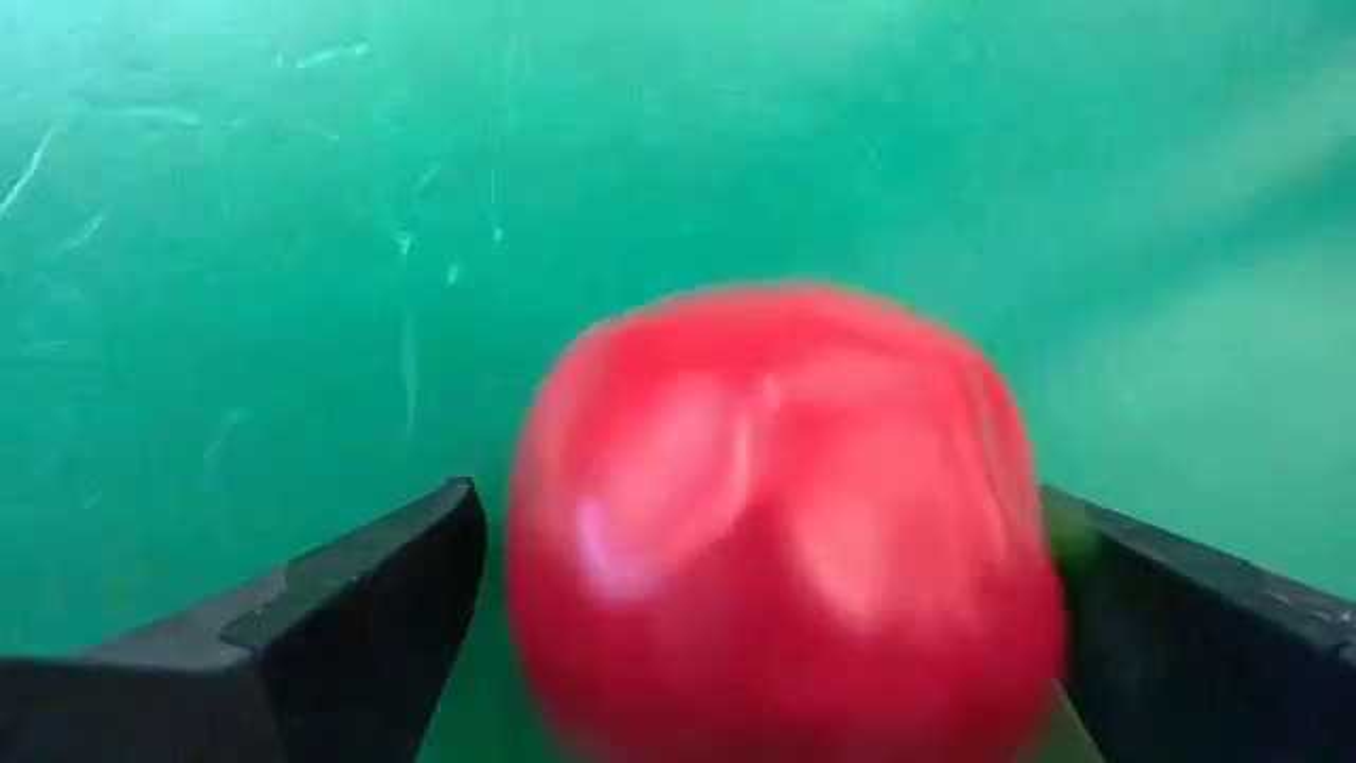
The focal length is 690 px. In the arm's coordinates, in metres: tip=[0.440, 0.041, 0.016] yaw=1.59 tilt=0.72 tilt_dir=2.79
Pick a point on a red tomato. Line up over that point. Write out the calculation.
Red tomato: at (784, 583)
Going straight down, the gripper lands at: (747, 506)
Gap right in the picture ≈ -0.008 m (measured parallel to the ground, though from here the point appears right of the landing spot)
Gap up in the picture ≈ -0.013 m
Picture right, in the arm's axes = (cos(yaw), sin(yaw)) = (cos(1.59), sin(1.59)) = (-0.019, 1.000)
Picture up, in the arm's axes = (-sin(yaw), cos(yaw)) = (-1.000, -0.019)
Move = gap right × picture right + gap up × picture up = -0.008 × (-0.019, 1.000) + (-0.013) × (-1.000, -0.019) = (0.013, -0.008) m
New position = tip + move = (0.440, 0.041) + (0.013, -0.008) = (0.453, 0.033) m
Distance to move = √(0.013² + (-0.008)²) = 0.015 m
Lined up already (within 0.02 m)? 0.015 < 0.02, so yes
